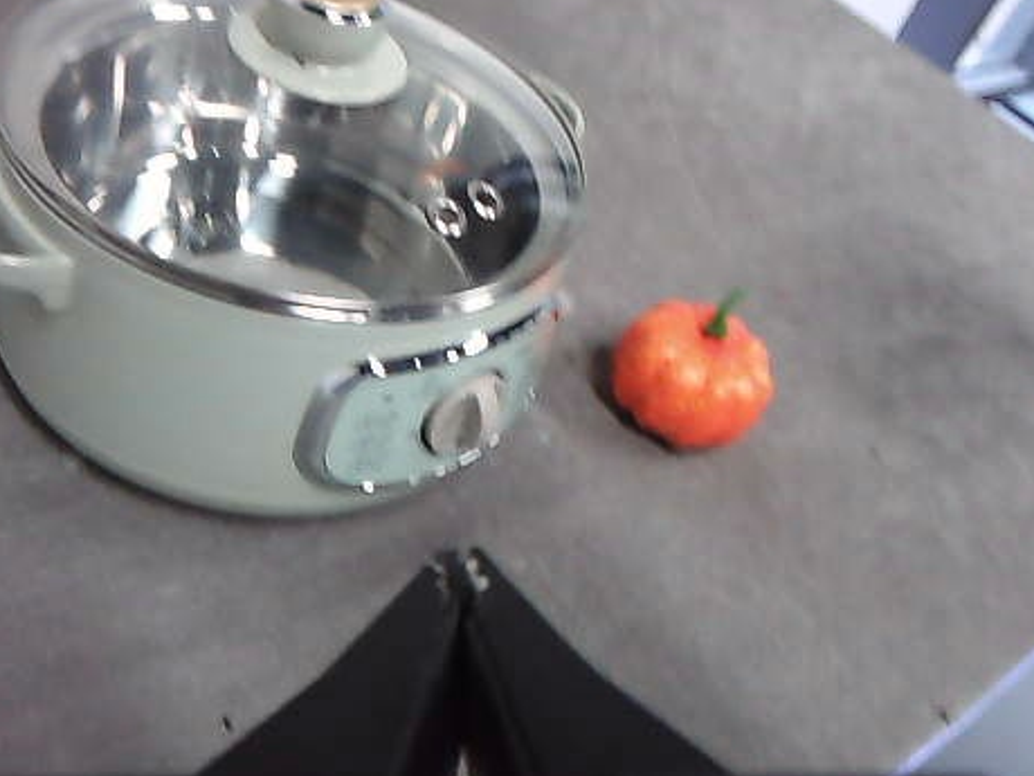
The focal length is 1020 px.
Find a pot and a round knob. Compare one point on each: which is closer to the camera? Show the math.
Pot: at (279, 208), depth ≈ 53.1 cm
Round knob: at (466, 421), depth ≈ 39.0 cm
Compare the depths: 39.0 < 53.1
Closer: round knob
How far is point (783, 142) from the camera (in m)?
0.812
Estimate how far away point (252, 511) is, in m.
0.414
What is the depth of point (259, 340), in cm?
34.3
